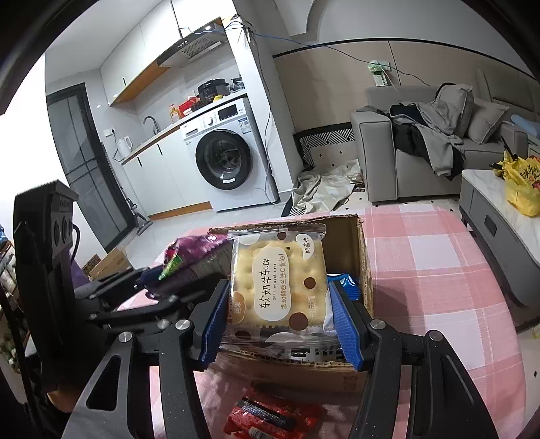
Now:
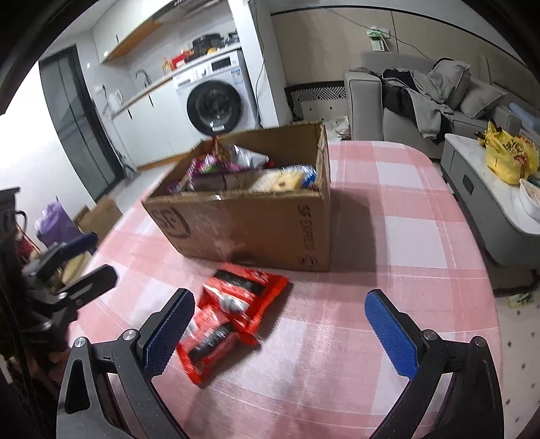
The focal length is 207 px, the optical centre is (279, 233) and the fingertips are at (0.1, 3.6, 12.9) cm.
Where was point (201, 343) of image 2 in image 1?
out of view
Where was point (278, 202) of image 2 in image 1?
[324, 371]
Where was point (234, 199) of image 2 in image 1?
[272, 362]
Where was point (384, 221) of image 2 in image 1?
[423, 323]
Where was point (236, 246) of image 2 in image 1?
[263, 379]
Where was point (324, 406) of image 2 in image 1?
out of view
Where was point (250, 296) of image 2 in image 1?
[283, 432]
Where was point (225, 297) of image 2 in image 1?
[254, 431]
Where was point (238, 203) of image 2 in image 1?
[274, 364]
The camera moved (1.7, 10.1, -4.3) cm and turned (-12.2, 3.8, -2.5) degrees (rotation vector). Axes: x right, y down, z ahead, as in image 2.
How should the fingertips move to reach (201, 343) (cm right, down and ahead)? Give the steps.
Match in image 1: out of view, so can't triangulate
Estimated depth ≈ 18.9 cm
Right of the camera ≈ -8.4 cm
Down from the camera ≈ 11.9 cm
Offset = (right, down, depth) - fingertips = (-8.4, 11.9, 18.9) - (0.1, 3.6, 12.9) = (-8.5, 8.3, 6.0) cm
If I closed now, would that point be between the fingertips? no
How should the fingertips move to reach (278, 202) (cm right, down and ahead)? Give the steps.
Match in image 1: (324, 371)
Lens distortion: too large to triangulate
Estimated depth ≈ 17.9 cm
Right of the camera = (x - centre x) × depth / focal length = (278 - 279) × 17.9 / 207 = -0.1 cm
Down from the camera = (y - centre y) × depth / focal length = (202 - 233) × 17.9 / 207 = -2.7 cm
Offset = (right, down, depth) - fingertips = (-0.1, -2.7, 17.9) - (0.1, 3.6, 12.9) = (-0.2, -6.3, 5.0) cm
If I closed now, would that point be between the fingertips? no
